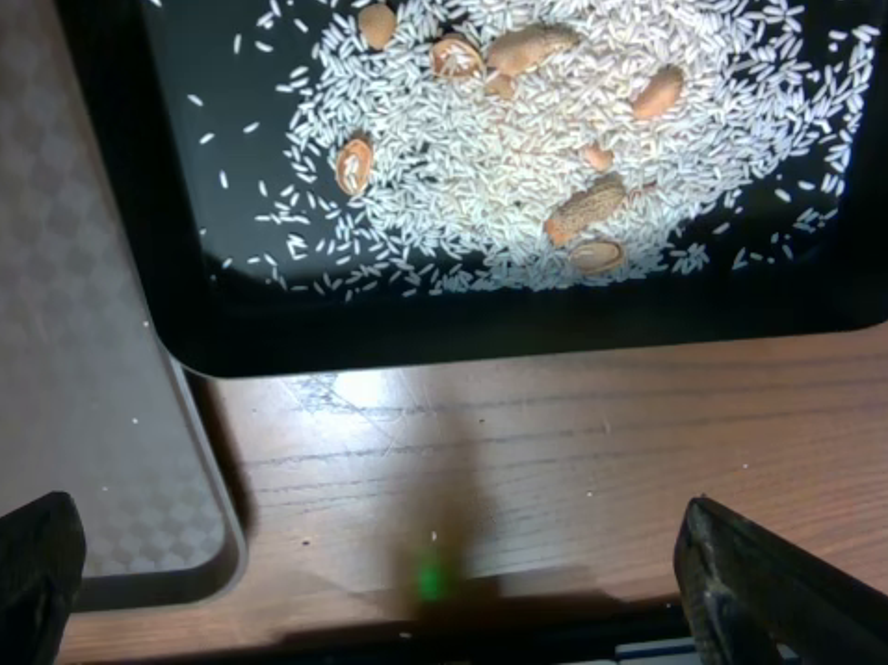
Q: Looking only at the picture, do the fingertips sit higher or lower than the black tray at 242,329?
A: Lower.
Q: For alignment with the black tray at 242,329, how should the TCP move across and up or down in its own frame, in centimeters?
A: 5.5 cm left, 3.5 cm down.
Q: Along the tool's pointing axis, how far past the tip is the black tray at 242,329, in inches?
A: 6.2 in.
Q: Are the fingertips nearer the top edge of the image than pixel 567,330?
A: No.
